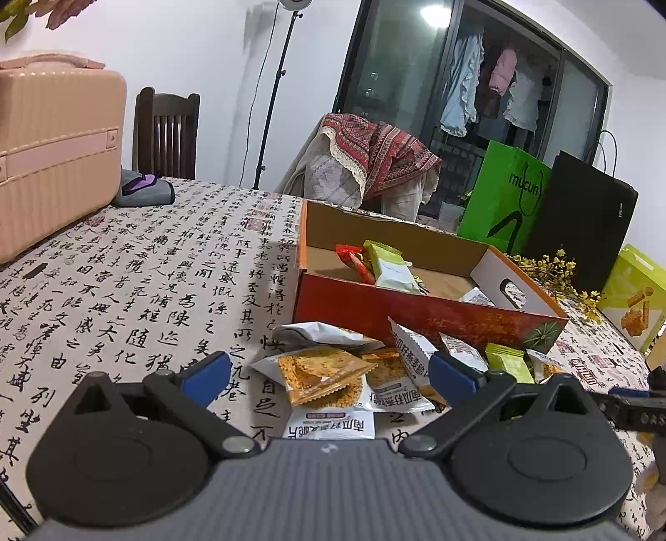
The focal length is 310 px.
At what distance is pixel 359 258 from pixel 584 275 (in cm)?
64.9

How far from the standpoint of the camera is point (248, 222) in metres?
0.51

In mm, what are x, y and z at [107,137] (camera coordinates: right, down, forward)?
(-349, -219, 358)

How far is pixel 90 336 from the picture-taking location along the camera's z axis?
204mm

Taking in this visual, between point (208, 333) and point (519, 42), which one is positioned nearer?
point (208, 333)

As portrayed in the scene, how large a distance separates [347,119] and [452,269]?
3.178 feet

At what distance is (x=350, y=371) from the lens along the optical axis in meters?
0.20

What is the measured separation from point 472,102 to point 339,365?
2.85m

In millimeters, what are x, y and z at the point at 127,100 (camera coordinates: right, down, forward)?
(-530, -463, 587)

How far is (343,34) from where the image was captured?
4.955ft

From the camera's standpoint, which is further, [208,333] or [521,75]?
[521,75]

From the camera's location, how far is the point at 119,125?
0.38 m

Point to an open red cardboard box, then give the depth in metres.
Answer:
(416, 310), 0.263 metres

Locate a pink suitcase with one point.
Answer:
(54,146)

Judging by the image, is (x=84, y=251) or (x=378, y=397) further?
(x=84, y=251)

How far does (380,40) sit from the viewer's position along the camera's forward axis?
1.62 meters

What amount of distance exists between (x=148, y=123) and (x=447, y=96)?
248.9 centimetres

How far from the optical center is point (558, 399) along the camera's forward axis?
0.247 feet

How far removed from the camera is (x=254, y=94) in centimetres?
150.1
